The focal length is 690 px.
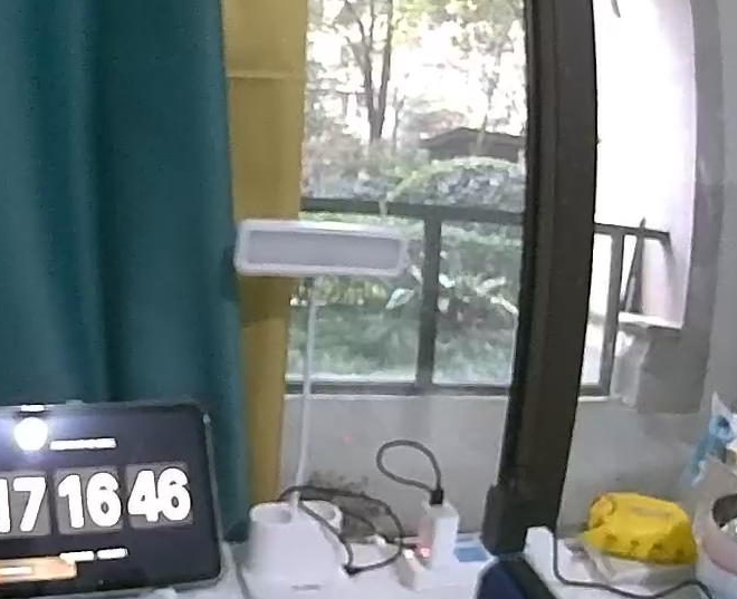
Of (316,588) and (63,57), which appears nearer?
(63,57)

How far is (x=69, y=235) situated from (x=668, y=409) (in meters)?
0.868

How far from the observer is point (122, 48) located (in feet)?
1.846

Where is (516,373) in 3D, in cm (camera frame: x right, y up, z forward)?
(19.3, -9.0, 87.1)

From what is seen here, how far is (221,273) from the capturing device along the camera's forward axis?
1.973 ft

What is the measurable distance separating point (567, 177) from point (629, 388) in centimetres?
33.9

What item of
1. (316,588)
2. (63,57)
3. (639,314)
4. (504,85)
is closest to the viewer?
(63,57)

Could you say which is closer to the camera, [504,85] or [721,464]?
[721,464]

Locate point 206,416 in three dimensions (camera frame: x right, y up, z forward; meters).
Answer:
(-0.157, -0.113, 0.644)

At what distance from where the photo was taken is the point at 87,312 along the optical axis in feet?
2.058

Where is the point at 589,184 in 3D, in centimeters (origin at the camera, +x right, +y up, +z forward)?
(27.4, 14.4, 80.8)

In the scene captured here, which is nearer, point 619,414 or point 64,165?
point 64,165

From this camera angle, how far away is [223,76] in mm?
557

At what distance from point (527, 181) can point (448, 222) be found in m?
0.119

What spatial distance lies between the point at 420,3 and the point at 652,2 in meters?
0.347

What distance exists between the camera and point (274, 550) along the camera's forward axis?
61.3 cm

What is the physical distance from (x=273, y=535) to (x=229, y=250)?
26.9 centimetres

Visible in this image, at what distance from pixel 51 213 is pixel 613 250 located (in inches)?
27.54

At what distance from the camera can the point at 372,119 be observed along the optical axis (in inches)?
31.55

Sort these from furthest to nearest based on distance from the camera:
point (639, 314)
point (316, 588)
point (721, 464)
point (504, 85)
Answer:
point (639, 314), point (504, 85), point (721, 464), point (316, 588)

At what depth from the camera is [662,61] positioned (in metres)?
0.864

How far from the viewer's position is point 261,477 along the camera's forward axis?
677 millimetres

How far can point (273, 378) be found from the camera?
65.6 cm
